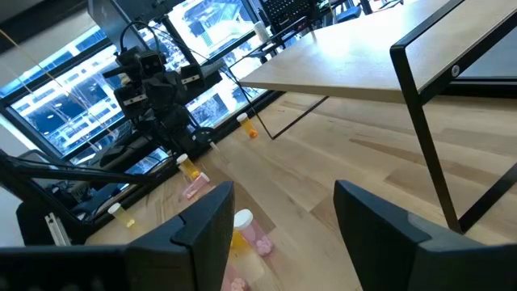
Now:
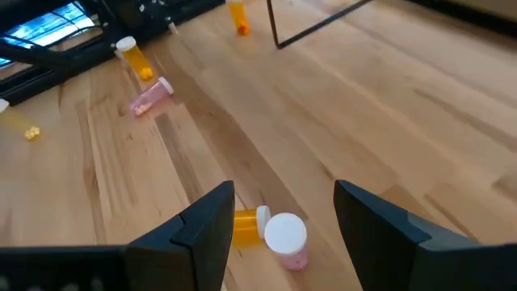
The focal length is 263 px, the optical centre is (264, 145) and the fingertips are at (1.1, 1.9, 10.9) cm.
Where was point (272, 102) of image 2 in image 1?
[265, 170]
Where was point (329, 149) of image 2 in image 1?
[294, 188]
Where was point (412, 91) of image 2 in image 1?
[348, 141]
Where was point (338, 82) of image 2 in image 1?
[305, 148]
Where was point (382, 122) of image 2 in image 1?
[327, 163]
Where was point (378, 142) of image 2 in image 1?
[323, 175]
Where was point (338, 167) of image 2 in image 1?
[298, 196]
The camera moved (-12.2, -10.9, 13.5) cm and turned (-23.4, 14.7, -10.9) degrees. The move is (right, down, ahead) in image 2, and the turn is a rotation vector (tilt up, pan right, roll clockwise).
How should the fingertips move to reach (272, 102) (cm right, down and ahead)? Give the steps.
In image 1: (265, 170)
Lens distortion: small
With the camera's turn undone = (265, 170) rotated by (23.4, -14.7, 10.9) degrees = (200, 51)
Parallax in x = 200 - 272 = -72 px
Pixels from centre = 200 - 264 = -64 px
Depth = (focal length × move right - pixels from centre × move ahead) / parallax = (263 × (-12.2) - (-64) × 13.5) / (-72) = (-3208.6 - (-864)) / (-72) = -2344.6 / (-72) = 32.6 cm
Right of the camera = (x - centre x) × depth / focal length = (272 - 264) × 32.6 / 263 = 1.0 cm
Down from the camera = (y - centre y) × depth / focal length = (102 - 145) × 32.6 / 263 = -5.3 cm
From the fingertips = (right, down, depth) - fingertips = (1.0, -5.3, 32.6) - (1.1, 1.9, 10.9) = (-0.1, -7.2, 21.7) cm
Between the fingers? no
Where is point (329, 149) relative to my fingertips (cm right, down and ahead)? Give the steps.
In image 1: (294, 188)
Lens distortion: small
With the camera's turn undone = (294, 188) rotated by (23.4, -14.7, 10.9) degrees = (227, 77)
Parallax in x = 227 - 329 = -102 px
Pixels from centre = 227 - 264 = -37 px
Depth = (focal length × move right - pixels from centre × move ahead) / parallax = (263 × (-12.2) - (-37) × 13.5) / (-102) = (-3208.6 - (-499.5)) / (-102) = -2709.1 / (-102) = 26.6 cm
Right of the camera = (x - centre x) × depth / focal length = (329 - 264) × 26.6 / 263 = 6.6 cm
Down from the camera = (y - centre y) × depth / focal length = (149 - 145) × 26.6 / 263 = 0.4 cm
From the fingertips = (right, down, depth) - fingertips = (6.6, 0.4, 26.6) - (1.1, 1.9, 10.9) = (5.5, -1.5, 15.7) cm
Between the fingers? no
